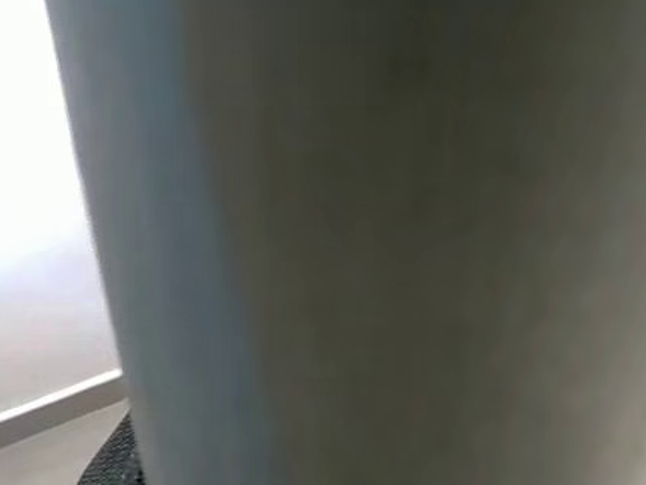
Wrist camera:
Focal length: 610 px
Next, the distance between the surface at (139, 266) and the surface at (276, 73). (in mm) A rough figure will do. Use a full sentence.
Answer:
The distance from the surface at (139, 266) to the surface at (276, 73) is 22 mm.
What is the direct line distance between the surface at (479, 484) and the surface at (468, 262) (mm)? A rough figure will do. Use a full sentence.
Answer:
The distance from the surface at (479, 484) to the surface at (468, 262) is 22 mm.
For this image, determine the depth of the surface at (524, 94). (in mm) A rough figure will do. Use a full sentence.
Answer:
The camera sees the surface at (524, 94) at a depth of 41 mm.
